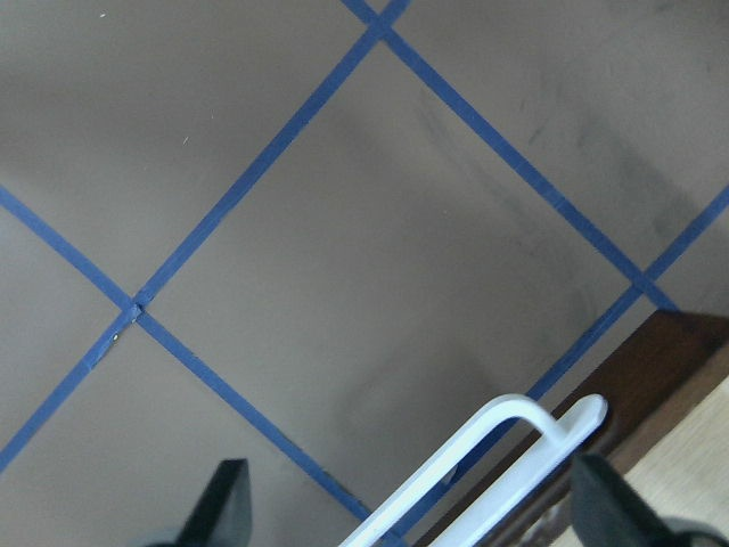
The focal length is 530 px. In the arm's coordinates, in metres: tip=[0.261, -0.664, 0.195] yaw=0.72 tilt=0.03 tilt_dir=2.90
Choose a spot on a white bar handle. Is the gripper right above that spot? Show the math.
White bar handle: pixel (565, 433)
Spot straight below the gripper: (391, 341)
Gap right in the image ~ 0.072 m
Gap up in the image ~ -0.015 m
Image right, in the arm's axes = (cos(yaw), sin(yaw)) = (cos(0.72), sin(0.72)) = (0.752, 0.659)
Image up, in the arm's axes = (-sin(yaw), cos(yaw)) = (-0.659, 0.752)
Move = gap right * image right + gap up * image up = 0.072 * (0.752, 0.659) + (-0.015) * (-0.659, 0.752) = (0.064, 0.036) m
Goal = tip + move = (0.261, -0.664) + (0.064, 0.036) = (0.325, -0.628) m
Distance to move = sqrt(0.064**2 + 0.036**2) = 0.073 m
Lined up (within 0.02 m)? 0.073 >= 0.02, so no
